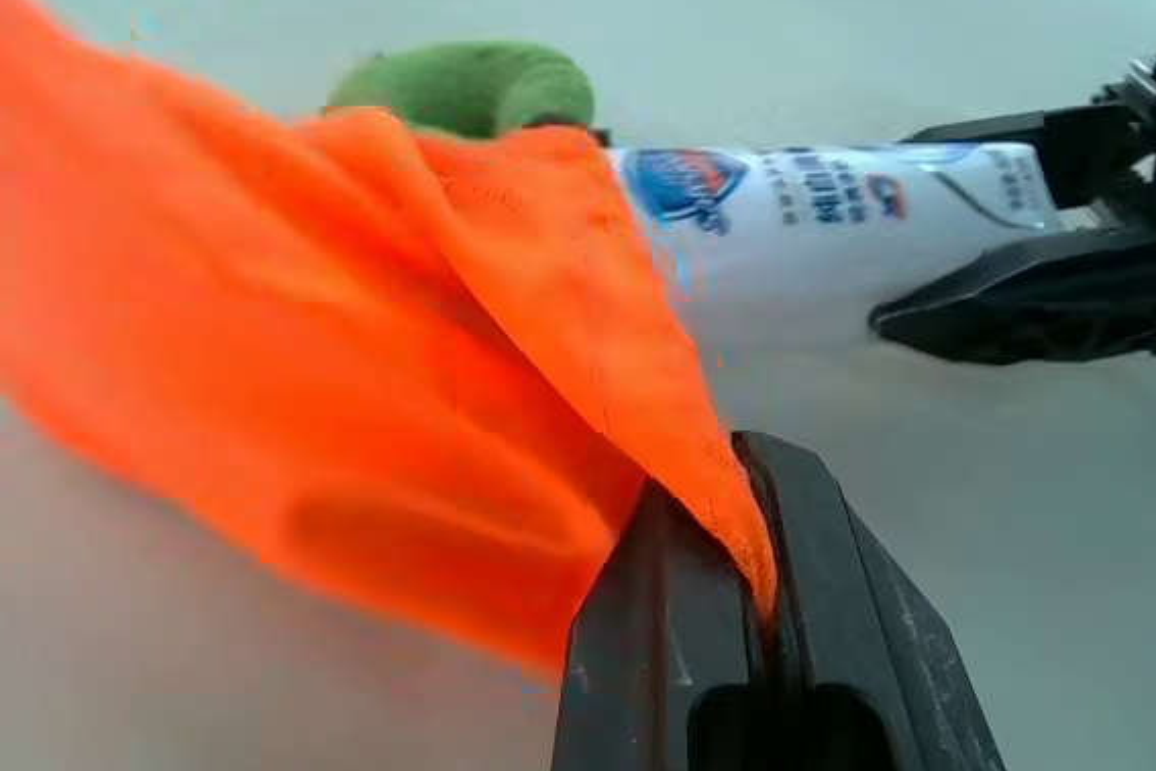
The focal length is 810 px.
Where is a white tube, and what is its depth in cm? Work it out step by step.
Position in the image: (781, 245)
Edge pixels: (836, 150), (839, 344)
Size in the image = √((839 - 836)² + (344 - 150)²) = 194 px
Actual size ≈ 3.7 cm
Distance from the camera = focal length × actual size / size in the image = 810 × 3.7 / 194 = 15.4 cm
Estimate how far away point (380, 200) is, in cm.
10.9
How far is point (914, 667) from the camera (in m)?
0.06
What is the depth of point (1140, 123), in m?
0.17
